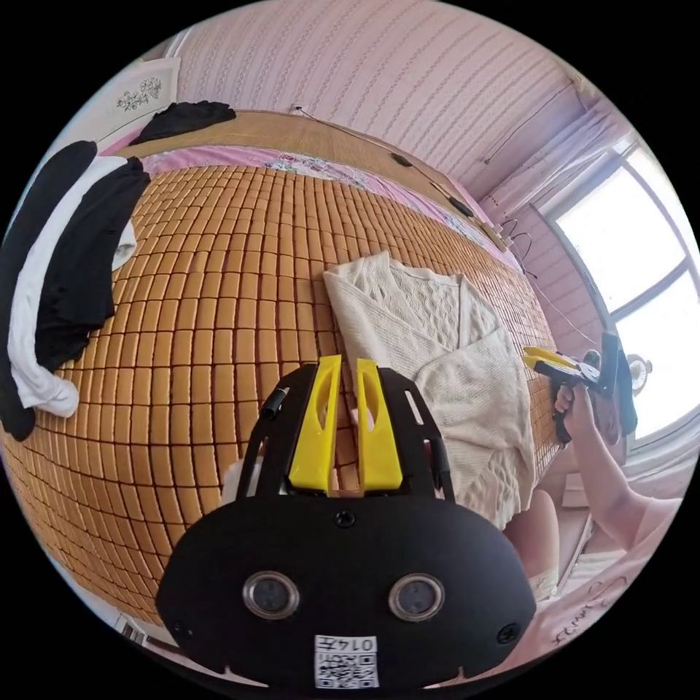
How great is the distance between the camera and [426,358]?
0.297m

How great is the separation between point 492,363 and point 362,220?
0.390m

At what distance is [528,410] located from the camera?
371 millimetres

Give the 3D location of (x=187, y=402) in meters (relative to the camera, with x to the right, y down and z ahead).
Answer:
(-0.157, 0.043, 0.154)

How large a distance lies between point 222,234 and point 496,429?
54.8 cm

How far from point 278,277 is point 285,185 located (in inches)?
10.60

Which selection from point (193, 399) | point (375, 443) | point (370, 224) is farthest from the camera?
point (370, 224)

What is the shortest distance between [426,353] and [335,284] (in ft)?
0.548

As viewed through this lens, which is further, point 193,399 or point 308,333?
point 308,333

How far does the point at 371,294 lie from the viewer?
0.287 m

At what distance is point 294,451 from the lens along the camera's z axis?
69 millimetres

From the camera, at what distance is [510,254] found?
2.867 ft

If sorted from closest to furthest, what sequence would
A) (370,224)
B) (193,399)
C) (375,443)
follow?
(375,443) < (193,399) < (370,224)

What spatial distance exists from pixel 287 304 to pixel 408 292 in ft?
0.672

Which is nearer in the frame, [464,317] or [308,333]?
[308,333]

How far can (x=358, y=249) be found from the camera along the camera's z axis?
326 millimetres

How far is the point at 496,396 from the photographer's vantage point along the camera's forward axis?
33.3cm

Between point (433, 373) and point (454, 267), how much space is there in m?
0.326

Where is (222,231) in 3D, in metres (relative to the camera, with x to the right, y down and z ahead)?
(-0.190, -0.181, 0.226)

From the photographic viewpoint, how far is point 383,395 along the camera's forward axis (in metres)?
0.094

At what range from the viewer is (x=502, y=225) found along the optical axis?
1.257 m

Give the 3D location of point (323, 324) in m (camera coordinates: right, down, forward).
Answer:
(-0.038, -0.040, 0.247)
